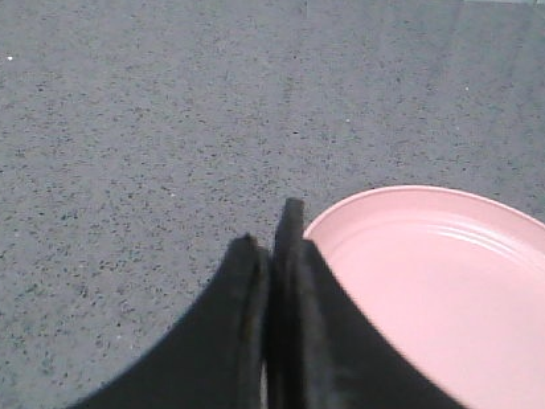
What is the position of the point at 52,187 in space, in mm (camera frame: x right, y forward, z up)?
(-145, 432, 12)

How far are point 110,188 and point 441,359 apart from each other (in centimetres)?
23.3

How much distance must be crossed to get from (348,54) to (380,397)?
0.574 metres

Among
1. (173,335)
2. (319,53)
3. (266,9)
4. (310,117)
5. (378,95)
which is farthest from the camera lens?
(266,9)

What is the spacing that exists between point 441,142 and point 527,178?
0.070 meters

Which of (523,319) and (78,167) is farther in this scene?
(78,167)

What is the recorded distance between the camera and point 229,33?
0.623 meters

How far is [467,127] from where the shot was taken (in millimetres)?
546

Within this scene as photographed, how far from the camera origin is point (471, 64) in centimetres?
63.3

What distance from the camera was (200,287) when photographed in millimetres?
396

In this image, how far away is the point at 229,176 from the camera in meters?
0.461

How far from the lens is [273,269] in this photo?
4.76 inches

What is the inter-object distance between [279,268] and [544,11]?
2.477ft

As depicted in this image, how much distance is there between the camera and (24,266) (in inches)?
15.03

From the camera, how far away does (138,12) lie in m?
0.631

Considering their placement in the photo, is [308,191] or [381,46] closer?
[308,191]

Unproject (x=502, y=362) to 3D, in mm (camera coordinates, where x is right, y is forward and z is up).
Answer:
(125, 364, -85)

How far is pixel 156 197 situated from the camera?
0.436m

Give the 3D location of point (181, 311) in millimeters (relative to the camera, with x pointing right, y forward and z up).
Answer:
(-50, 371, -59)

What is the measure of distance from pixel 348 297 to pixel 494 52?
2.051 feet

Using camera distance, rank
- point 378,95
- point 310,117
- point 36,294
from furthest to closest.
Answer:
1. point 378,95
2. point 310,117
3. point 36,294

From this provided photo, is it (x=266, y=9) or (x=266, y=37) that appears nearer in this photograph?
(x=266, y=37)

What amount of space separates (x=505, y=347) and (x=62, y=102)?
14.15 inches
